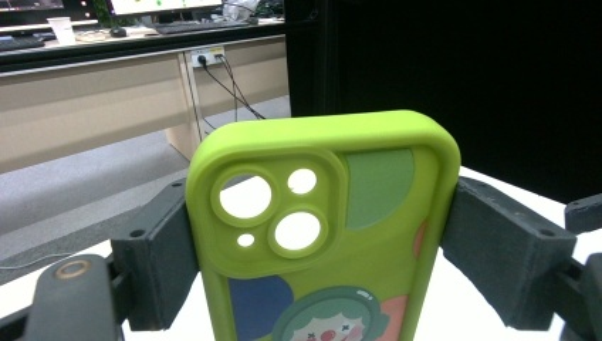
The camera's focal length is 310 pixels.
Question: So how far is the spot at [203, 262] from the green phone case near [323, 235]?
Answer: 3.4 cm

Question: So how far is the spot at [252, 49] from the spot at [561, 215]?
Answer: 154.1 cm

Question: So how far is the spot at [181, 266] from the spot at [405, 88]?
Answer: 122.9 cm

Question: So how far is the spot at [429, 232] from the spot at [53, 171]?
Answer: 241.1 cm

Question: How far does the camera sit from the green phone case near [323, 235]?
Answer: 8.8 cm

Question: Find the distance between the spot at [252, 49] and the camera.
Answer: 162.9 cm

